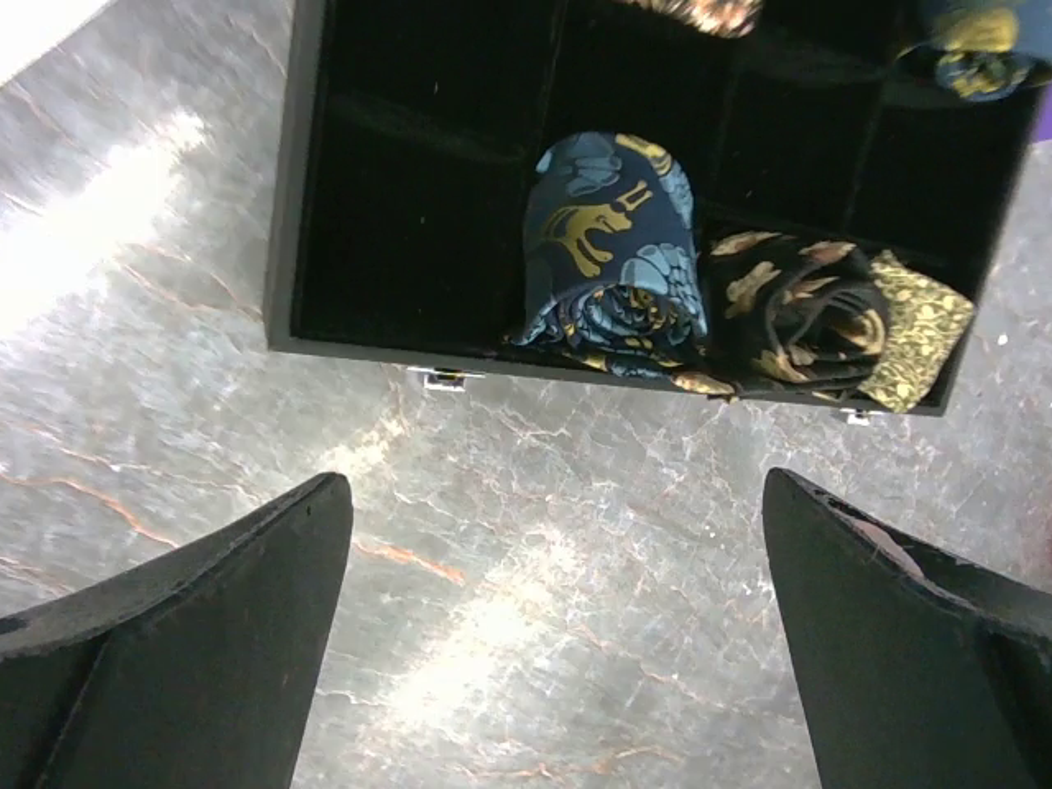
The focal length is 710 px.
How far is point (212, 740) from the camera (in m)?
0.089
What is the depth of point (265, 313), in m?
0.284
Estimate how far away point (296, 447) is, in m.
0.330
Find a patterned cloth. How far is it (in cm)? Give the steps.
Position in the image: (932, 313)
Edges: (863, 390), (928, 278)
Span in pixels = √((928 − 863)² + (390 − 278)²) = 129 px
Physical span ≈ 6.4 cm
Distance from the camera = focal length × physical span ÷ span in pixels = 710 × 6.4 ÷ 129 = 35.2 cm
